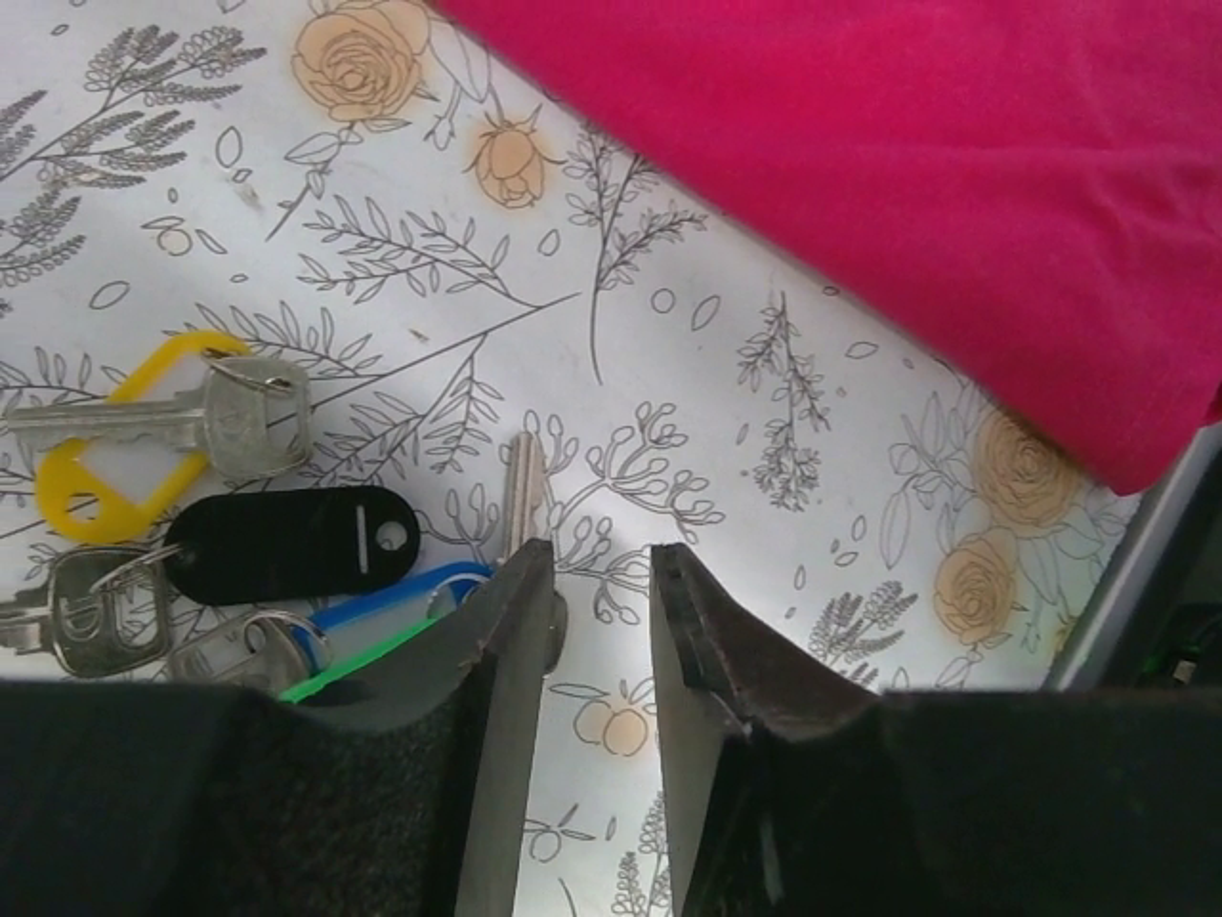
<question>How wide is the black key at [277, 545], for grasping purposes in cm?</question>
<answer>Maybe 2.1 centimeters.</answer>
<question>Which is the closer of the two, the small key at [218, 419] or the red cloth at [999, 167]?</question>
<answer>The small key sits closer.</answer>
